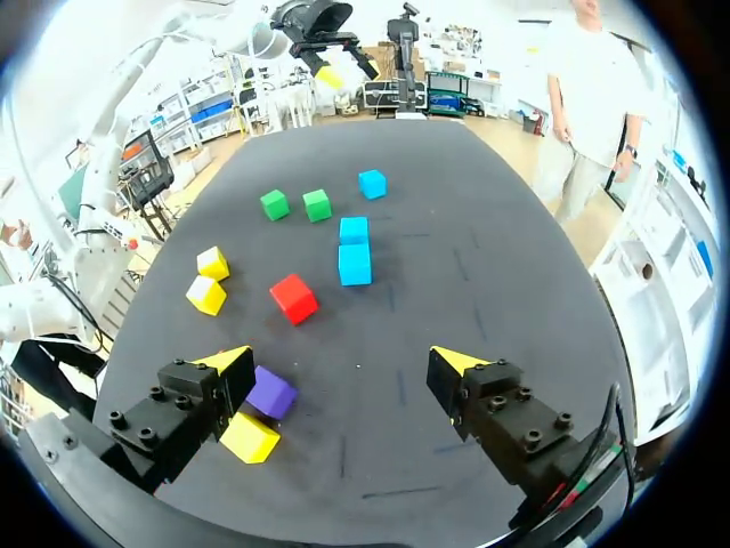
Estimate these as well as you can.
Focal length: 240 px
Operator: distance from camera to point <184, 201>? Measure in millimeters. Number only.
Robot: 2094
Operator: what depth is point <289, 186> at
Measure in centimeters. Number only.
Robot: 40.2
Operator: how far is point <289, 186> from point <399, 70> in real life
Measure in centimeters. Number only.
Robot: 234.6
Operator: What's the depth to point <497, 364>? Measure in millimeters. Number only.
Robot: 69
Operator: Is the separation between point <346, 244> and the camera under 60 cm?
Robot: Yes
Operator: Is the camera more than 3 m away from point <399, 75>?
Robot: No
